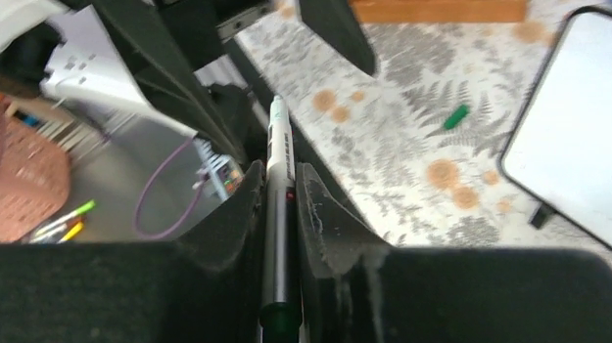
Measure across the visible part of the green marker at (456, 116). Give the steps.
True span ≈ 4.2 cm
Edge pixels: (445, 128), (467, 106)
Span in the image = √((467 − 445)² + (128 − 106)²) = 31 px
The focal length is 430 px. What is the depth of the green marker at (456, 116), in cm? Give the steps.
Distance = focal length × true span ÷ span in the image = 430 × 4.2 ÷ 31 = 58.3 cm
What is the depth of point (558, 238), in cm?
45.8
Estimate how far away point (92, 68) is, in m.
0.516
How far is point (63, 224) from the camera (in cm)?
78.5
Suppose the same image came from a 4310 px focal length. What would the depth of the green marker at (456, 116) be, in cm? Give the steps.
Distance = focal length × true span ÷ span in the image = 4310 × 4.2 ÷ 31 = 583.9 cm
